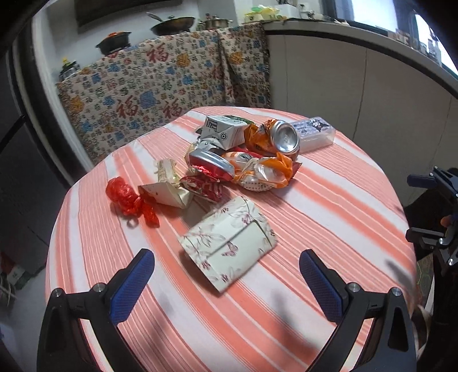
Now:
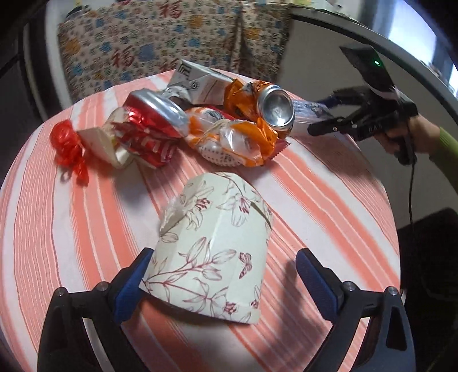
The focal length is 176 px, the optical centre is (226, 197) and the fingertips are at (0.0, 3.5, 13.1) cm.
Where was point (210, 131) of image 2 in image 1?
[246, 169]
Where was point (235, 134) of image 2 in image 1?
[265, 168]
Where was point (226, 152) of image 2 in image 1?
[262, 181]
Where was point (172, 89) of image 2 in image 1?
[205, 140]
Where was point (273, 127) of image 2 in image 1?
[287, 154]
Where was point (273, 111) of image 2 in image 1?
[283, 140]
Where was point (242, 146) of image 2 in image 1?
[272, 176]
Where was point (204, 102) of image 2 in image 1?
[232, 145]
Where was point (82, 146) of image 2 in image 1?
[143, 196]
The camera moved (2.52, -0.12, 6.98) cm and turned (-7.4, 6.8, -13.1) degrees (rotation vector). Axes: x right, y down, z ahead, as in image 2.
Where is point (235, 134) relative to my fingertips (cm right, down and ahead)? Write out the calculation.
Match in image 1: (265, 168)
Lens distortion: too large to triangulate
Depth by eye: about 13.9 cm
Right of the camera: about 0.7 cm
Down from the camera: about -5.2 cm
From the fingertips = (right, down, depth) - fingertips = (0.7, -5.2, 13.9) - (0.0, 3.5, 13.1) = (0.7, -8.7, 0.8) cm
Would closing now pinch that exact spot? no
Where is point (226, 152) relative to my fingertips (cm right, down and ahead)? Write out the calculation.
Match in image 1: (262, 181)
Lens distortion: small
With the camera's turn undone = (262, 181) rotated by (7.4, -6.8, 13.1) degrees = (246, 165)
Shift in x = 246 - 226 = 20 px
Pixels from centre = 246 - 226 = 20 px
Depth = (focal length * move right - pixels from centre * move ahead) / shift = (176 * 2.52 - 20 * 6.98) / 20 = (443.52 - 139.6) / 20 = 303.92 / 20 = 15.2 cm
Right of the camera: about 0.1 cm
Down from the camera: about -4.0 cm
From the fingertips = (right, down, depth) - fingertips = (0.1, -4.0, 15.2) - (0.0, 3.5, 13.1) = (0.1, -7.5, 2.1) cm
Would closing now pinch that exact spot? no
